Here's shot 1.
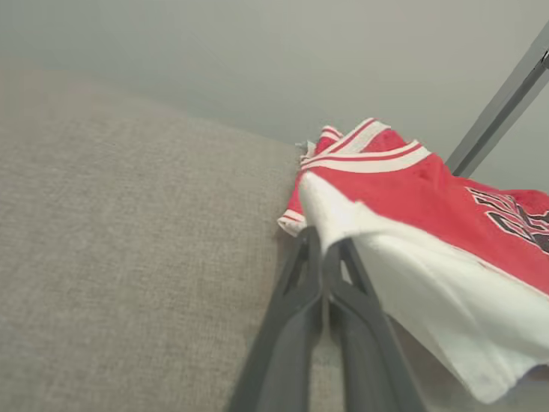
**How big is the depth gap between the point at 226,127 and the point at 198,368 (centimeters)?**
15.1 centimetres

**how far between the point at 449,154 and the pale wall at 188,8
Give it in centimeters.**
45.7 centimetres

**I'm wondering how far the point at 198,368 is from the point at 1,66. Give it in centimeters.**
25.2 centimetres

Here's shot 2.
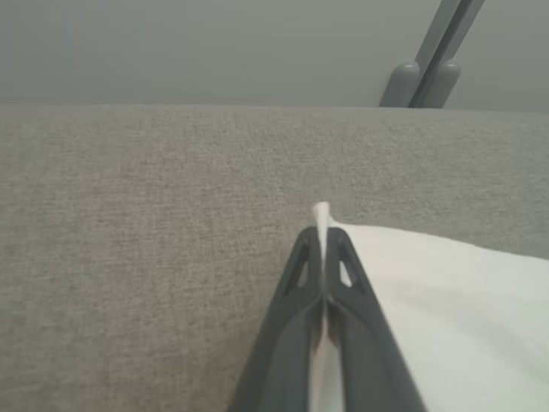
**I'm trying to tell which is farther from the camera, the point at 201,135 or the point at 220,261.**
the point at 201,135

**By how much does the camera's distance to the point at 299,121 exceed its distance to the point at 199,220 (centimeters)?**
5.1 centimetres

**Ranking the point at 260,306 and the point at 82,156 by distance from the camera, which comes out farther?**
the point at 82,156

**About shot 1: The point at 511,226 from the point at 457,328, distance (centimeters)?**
12.8 centimetres

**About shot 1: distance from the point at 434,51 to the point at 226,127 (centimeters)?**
37.1 centimetres

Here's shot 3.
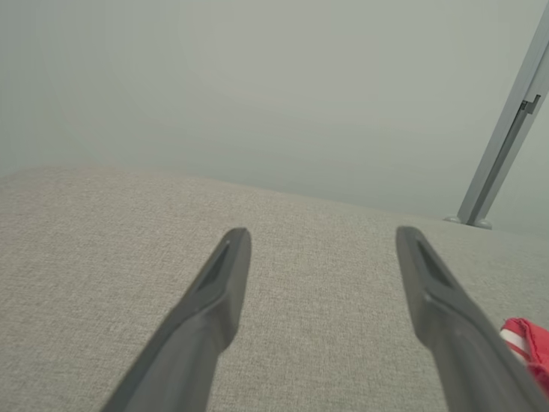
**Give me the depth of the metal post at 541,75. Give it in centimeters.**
57.9 centimetres

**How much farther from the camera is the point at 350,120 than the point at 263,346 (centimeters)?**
43.5 centimetres

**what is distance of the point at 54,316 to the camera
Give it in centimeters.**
23.4 centimetres

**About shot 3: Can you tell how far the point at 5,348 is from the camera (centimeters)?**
21.2 centimetres

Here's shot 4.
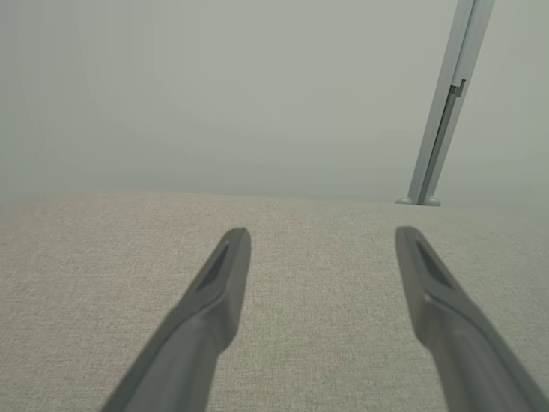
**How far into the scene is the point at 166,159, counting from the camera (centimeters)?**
77.4 centimetres

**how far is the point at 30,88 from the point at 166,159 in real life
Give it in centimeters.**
25.8 centimetres

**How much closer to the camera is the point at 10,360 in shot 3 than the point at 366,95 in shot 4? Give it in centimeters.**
49.4 centimetres

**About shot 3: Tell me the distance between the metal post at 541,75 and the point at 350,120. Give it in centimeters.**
34.9 centimetres

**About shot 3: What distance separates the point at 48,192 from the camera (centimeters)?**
37.6 centimetres

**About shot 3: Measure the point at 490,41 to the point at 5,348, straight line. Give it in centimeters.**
70.8 centimetres

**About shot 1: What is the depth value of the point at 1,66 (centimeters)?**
26.7 centimetres

